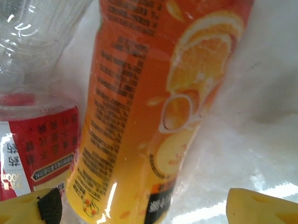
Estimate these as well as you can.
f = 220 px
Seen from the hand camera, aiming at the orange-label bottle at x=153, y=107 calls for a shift up.
